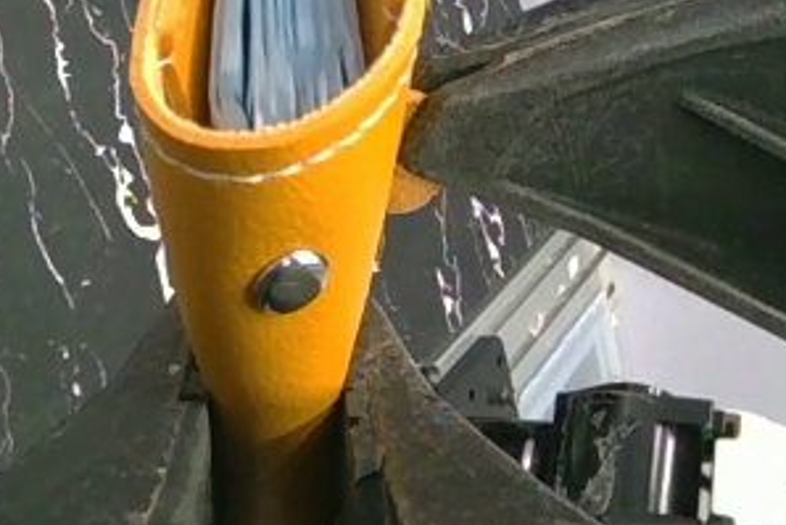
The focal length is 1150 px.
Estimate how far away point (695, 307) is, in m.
0.792
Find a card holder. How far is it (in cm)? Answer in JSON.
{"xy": [267, 193], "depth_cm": 8.4}
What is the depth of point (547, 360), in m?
0.723
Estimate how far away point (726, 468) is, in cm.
48.5
